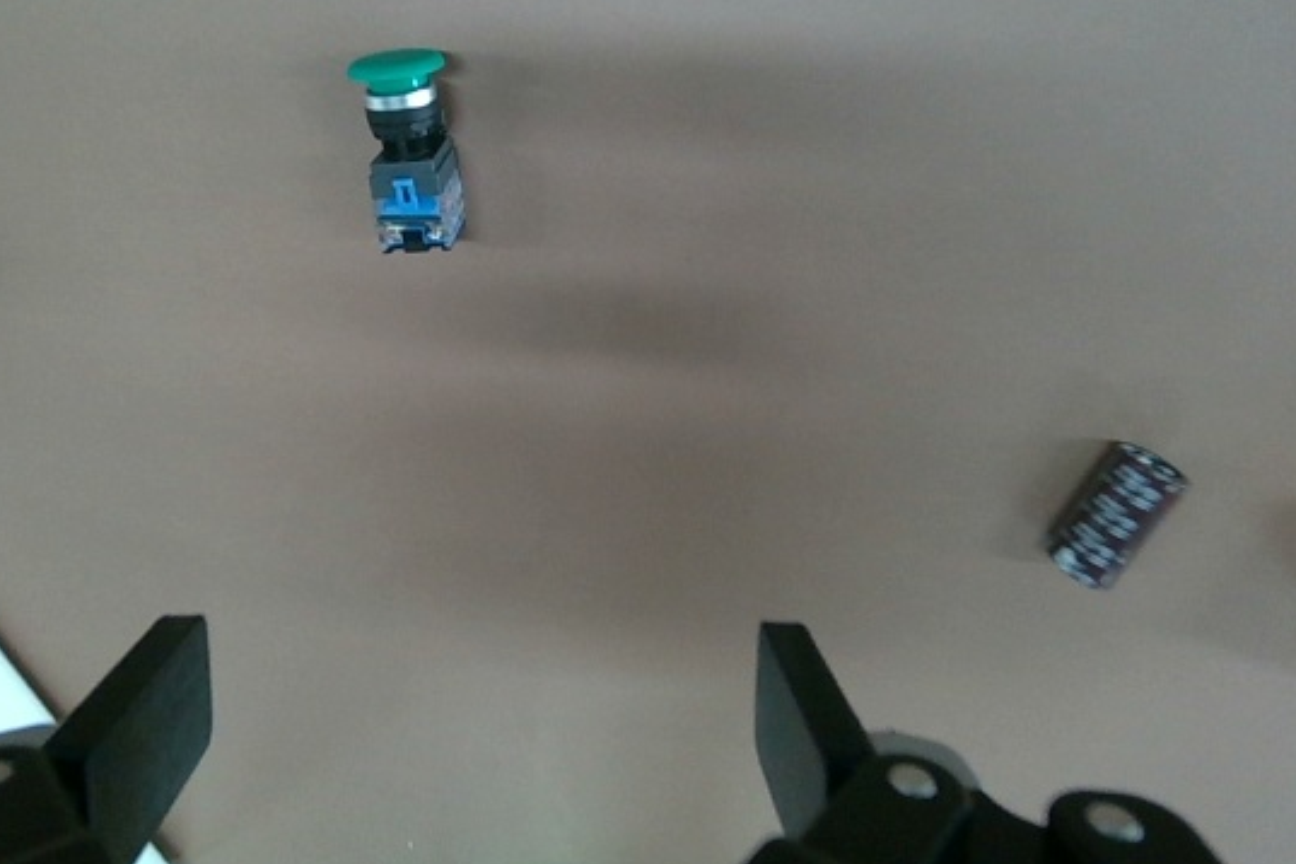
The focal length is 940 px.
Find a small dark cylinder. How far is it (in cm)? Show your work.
Location: (1111, 512)
Edge pixels: (1069, 577), (1155, 454)
Size in pixels = sqrt((1155 - 1069)^2 + (577 - 454)^2) = 150 px
True size: about 6.6 cm
Depth = focal length * true size / size in pixels = 940 * 6.6 / 150 = 41.4 cm
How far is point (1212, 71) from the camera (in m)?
0.36
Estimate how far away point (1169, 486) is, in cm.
39.6
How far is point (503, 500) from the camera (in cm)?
46.6
